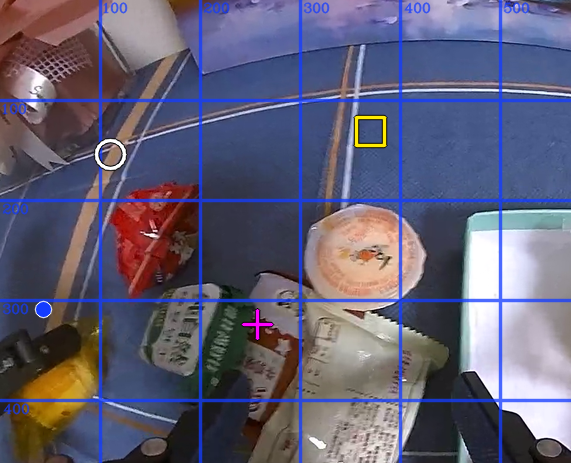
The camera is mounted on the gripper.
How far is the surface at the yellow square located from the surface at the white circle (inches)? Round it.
I get 10 in.
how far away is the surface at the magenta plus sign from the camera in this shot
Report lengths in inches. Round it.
Somewhere near 6 in.
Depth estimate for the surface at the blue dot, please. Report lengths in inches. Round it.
Depth: 10 in.
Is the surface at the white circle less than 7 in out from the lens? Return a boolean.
False
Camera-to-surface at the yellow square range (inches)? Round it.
Maybe 9 in.
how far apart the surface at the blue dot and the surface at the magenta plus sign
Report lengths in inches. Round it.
Estimated: 9 in.
